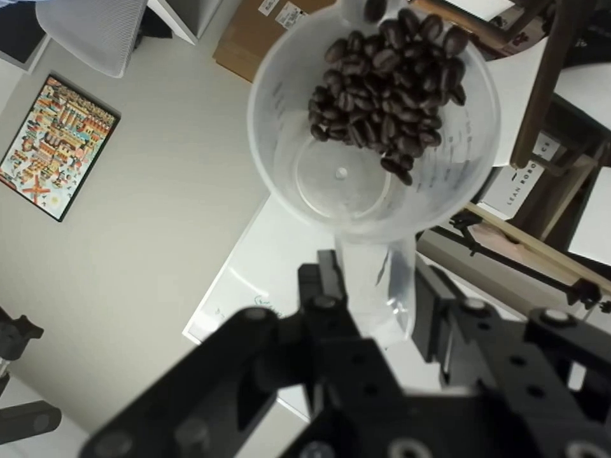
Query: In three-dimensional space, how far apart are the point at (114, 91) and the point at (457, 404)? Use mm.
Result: 3082
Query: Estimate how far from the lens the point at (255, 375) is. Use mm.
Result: 114
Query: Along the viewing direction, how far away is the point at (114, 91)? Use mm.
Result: 2798
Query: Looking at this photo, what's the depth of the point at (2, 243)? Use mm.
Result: 3006
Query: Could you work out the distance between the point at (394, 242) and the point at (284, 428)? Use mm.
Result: 2755
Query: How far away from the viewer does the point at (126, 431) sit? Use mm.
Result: 83
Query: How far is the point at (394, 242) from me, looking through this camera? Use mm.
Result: 163
